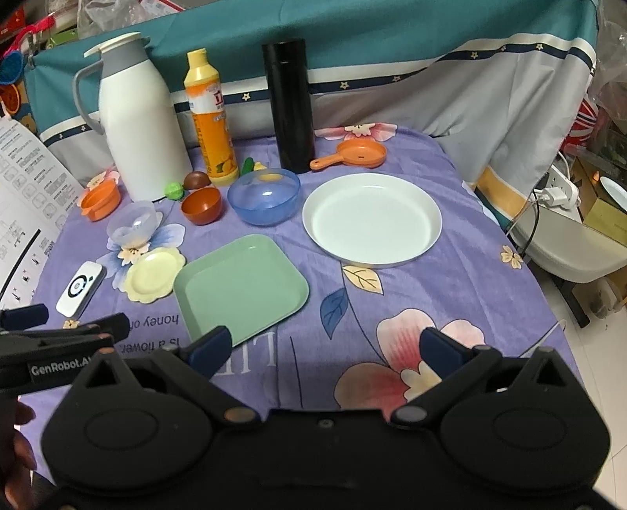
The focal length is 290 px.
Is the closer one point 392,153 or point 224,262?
point 224,262

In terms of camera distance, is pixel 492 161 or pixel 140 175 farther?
pixel 492 161

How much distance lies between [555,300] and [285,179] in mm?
1008

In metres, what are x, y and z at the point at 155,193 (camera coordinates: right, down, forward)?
(-0.310, -0.120, 0.461)

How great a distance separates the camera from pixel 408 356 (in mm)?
266

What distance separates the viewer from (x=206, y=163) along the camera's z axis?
44.1 centimetres

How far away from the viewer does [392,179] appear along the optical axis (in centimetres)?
43.5

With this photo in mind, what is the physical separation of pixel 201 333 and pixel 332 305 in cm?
14.7

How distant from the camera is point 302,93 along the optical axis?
1.302ft

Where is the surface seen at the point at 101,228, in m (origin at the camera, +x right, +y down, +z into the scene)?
(-0.423, -0.057, 0.432)

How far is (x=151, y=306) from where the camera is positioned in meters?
0.316

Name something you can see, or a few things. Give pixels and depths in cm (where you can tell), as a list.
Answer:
- clear bowl (134, 224)
- red-brown bowl (202, 205): 42.1 cm
- large round white plate (372, 220): 39.7 cm
- blue bowl (263, 196): 44.8 cm
- square green plate (241, 283): 33.7 cm
- small yellow scalloped plate (154, 277): 34.6 cm

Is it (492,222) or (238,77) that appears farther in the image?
(238,77)

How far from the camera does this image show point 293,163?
0.478 meters

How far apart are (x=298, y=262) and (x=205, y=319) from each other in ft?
0.426

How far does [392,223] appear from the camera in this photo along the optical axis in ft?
1.285

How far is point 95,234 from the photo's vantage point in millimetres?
421

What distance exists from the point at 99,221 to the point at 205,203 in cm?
25.9
